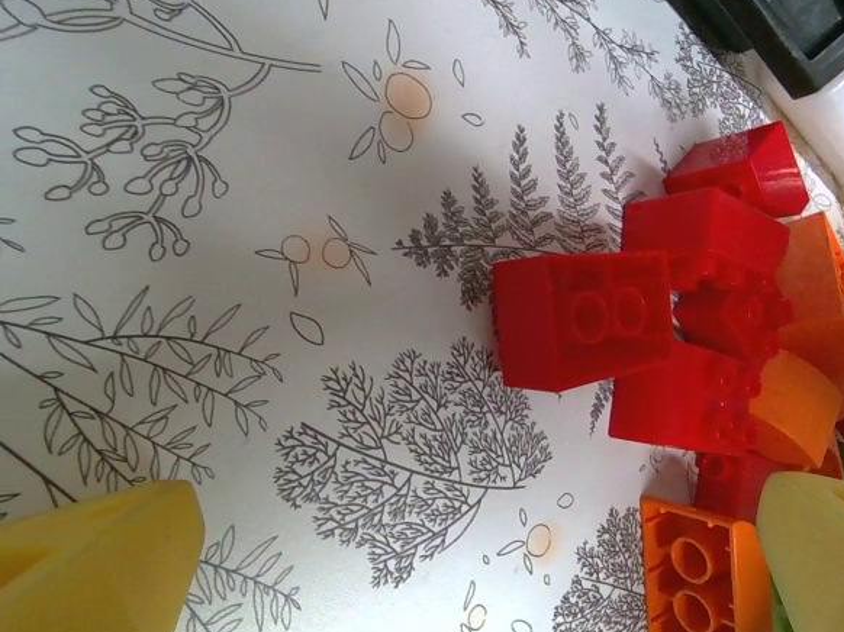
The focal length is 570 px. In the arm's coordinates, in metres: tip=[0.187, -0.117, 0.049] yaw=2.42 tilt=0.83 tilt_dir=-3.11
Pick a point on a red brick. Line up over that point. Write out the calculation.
Red brick: pixel (580, 321)
Where the gripper would land: (366, 462)
Gap right in the picture ≈ 0.047 m
Gap up in the picture ≈ 0.032 m
Picture right, in the arm's axes = (cos(yaw), sin(yaw)) = (cos(2.42), sin(2.42)) = (-0.751, 0.661)
Picture up, in the arm's axes = (-sin(yaw), cos(yaw)) = (-0.661, -0.751)
Move = gap right × picture right + gap up × picture up = 0.047 × (-0.751, 0.661) + 0.032 × (-0.661, -0.751) = (-0.056, 0.007) m
Goal = tip + move = (0.187, -0.117) + (-0.056, 0.007) = (0.131, -0.110) m
Length of the move = √((-0.056)² + 0.007²) = 0.056 m
Already lined up (within 0.02 m)? 0.056 ≥ 0.02, so no
